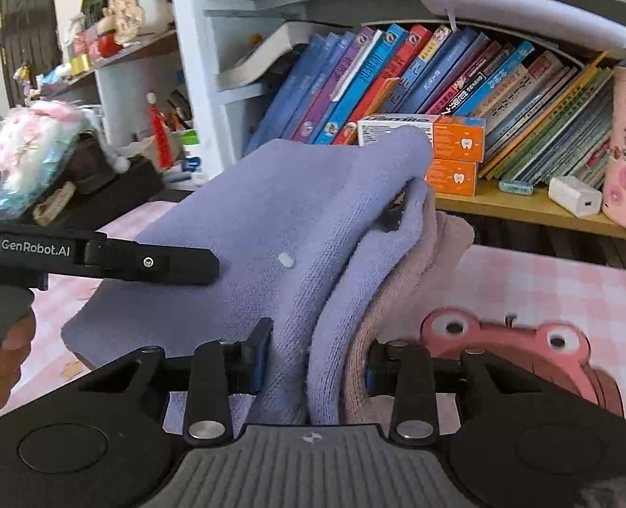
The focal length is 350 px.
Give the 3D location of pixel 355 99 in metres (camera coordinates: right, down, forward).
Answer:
(0.057, -0.202, 0.430)

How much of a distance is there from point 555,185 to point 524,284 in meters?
0.129

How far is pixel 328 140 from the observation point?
1.580 feet

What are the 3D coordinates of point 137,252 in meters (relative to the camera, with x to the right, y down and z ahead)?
(-0.078, 0.000, 0.144)

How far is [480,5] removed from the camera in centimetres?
23.1

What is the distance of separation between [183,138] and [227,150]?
0.155 m

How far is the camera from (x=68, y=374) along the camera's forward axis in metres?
0.245

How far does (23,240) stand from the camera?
11.5cm

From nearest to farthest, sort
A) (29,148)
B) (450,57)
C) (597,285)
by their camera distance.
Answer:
(597,285), (450,57), (29,148)

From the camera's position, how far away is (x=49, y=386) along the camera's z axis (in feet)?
0.758

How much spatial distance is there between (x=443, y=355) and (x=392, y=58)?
0.349m

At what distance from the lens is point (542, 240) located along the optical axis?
1.156 feet

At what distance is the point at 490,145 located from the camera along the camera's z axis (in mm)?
371

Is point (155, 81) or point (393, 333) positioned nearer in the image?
point (393, 333)

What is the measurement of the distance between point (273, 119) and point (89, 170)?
0.346 m

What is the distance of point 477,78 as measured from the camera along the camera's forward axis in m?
0.337

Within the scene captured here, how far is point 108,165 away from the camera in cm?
56.3

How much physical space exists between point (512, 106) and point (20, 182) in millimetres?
760

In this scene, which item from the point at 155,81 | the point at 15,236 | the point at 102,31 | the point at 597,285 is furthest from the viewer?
the point at 155,81

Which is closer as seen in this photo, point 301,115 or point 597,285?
point 597,285

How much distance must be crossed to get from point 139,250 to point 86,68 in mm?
827

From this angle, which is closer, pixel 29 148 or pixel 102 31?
pixel 29 148

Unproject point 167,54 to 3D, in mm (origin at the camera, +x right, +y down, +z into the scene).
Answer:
(-390, -530, 780)
